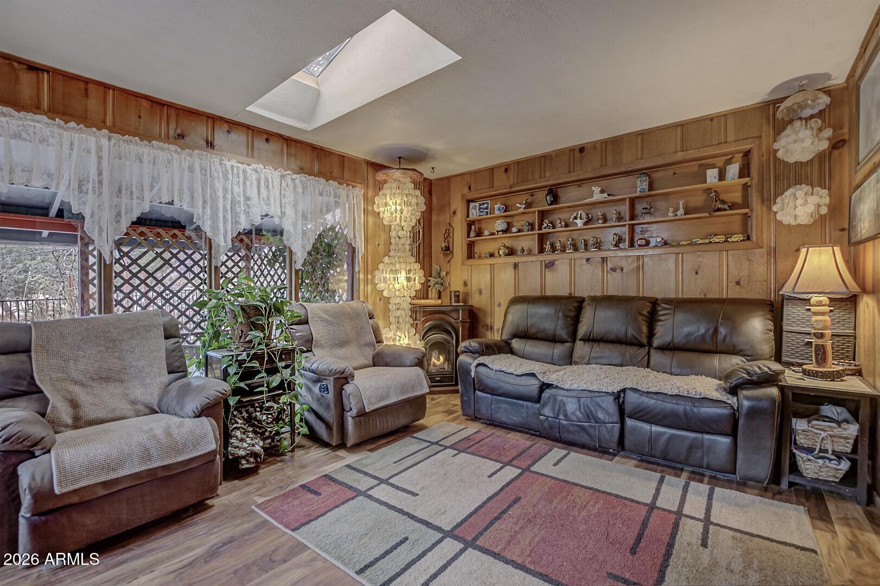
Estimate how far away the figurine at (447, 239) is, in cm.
425.8
